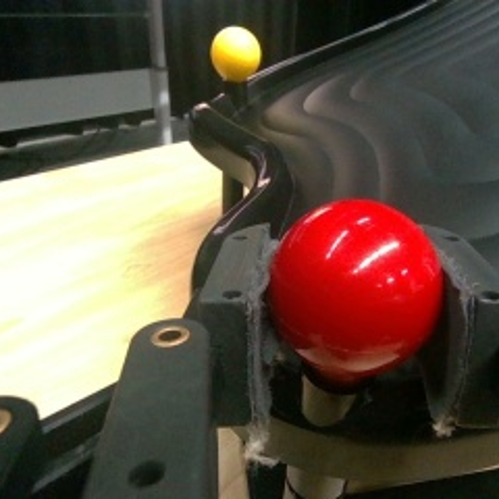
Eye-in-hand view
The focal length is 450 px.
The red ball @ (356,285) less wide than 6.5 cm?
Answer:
Yes.
